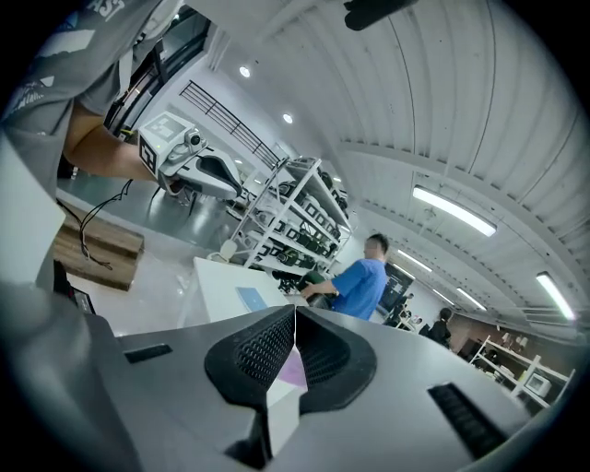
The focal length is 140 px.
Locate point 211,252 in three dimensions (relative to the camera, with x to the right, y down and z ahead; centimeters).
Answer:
(-120.7, 20.2, 184.3)

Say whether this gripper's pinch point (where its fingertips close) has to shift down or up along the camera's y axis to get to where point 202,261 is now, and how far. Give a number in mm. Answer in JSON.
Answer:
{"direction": "down", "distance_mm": 85}

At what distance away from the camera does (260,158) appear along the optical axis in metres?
6.94

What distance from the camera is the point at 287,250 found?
83.40 inches

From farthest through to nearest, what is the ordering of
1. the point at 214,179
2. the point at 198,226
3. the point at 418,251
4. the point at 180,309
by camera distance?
the point at 418,251 → the point at 198,226 → the point at 180,309 → the point at 214,179

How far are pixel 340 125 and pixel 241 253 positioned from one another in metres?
2.34

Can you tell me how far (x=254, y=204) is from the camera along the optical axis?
5.874 feet

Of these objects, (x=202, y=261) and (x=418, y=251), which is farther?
(x=418, y=251)

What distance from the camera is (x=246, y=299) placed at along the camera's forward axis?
695 mm

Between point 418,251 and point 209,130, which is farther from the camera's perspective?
point 209,130

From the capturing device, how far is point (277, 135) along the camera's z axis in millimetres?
6540

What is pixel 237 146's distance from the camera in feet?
19.34

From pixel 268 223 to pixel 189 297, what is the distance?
1058mm

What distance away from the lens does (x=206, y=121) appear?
4425 millimetres

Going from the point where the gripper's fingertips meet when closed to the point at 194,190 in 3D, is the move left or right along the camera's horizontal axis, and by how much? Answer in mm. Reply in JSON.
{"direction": "left", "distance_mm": 158}

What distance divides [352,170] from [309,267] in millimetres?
2222

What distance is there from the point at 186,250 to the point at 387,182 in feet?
11.29

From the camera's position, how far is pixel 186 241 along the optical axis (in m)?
1.58

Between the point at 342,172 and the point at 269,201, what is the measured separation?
1641mm

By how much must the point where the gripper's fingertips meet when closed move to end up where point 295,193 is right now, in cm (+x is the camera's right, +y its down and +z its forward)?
(1.5, -53.0, 131.9)

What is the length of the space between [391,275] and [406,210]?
357.0 cm

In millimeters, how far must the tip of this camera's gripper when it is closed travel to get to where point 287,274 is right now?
2507

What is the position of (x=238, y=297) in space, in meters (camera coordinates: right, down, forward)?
(-0.300, 0.315, 0.679)

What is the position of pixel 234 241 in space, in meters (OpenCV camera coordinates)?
(-0.837, 0.039, 1.848)

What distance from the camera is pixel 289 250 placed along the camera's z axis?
6.959ft

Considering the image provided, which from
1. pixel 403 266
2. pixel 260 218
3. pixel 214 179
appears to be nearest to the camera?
pixel 214 179

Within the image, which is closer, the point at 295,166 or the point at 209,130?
the point at 295,166
